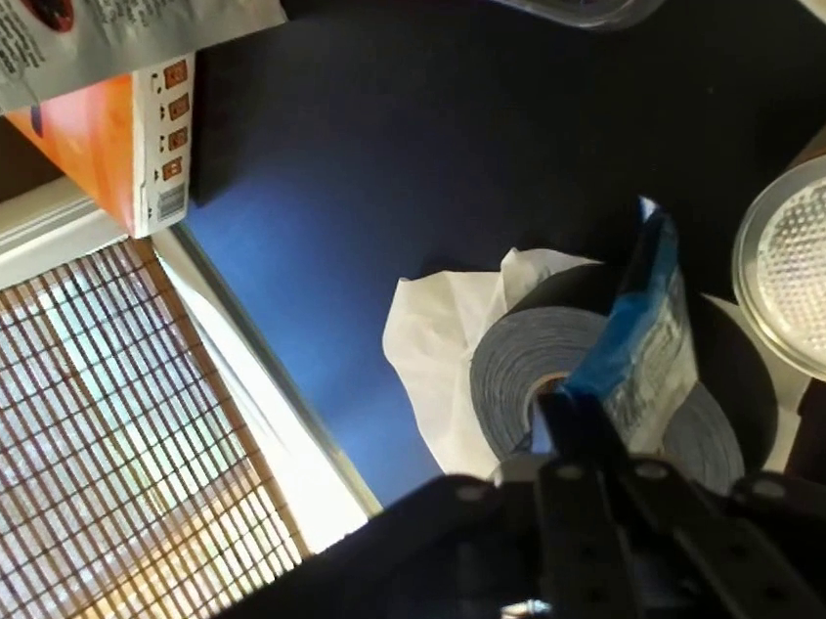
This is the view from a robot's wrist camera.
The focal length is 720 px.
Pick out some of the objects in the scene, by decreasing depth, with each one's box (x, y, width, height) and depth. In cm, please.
1. orange cardboard box: [7, 54, 188, 183]; 48.3 cm
2. white paper: [383, 249, 211, 229]; 47.0 cm
3. gray tape roll: [470, 266, 275, 228]; 35.1 cm
4. white paper: [706, 295, 105, 177]; 33.6 cm

